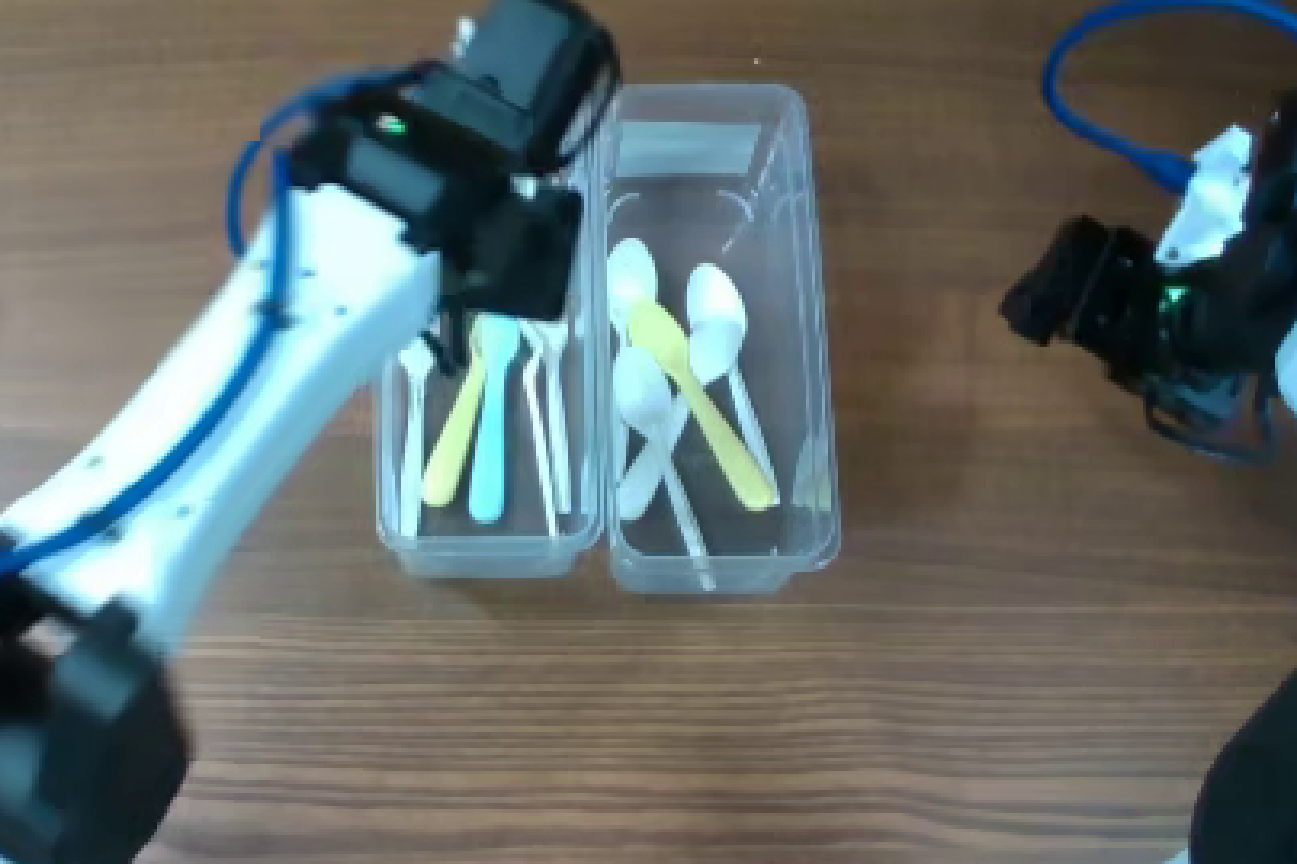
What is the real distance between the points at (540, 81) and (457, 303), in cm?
15.5
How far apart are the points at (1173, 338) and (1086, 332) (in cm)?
4.5
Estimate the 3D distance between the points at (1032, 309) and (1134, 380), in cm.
6.4
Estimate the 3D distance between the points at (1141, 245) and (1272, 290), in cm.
16.2
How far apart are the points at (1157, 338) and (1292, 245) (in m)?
0.139
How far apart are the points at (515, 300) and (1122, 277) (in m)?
0.316
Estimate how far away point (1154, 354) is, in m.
0.742
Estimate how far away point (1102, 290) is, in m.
0.755
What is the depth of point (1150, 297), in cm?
74.1
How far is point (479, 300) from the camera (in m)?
0.725
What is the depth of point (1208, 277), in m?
0.715
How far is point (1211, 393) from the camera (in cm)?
76.9
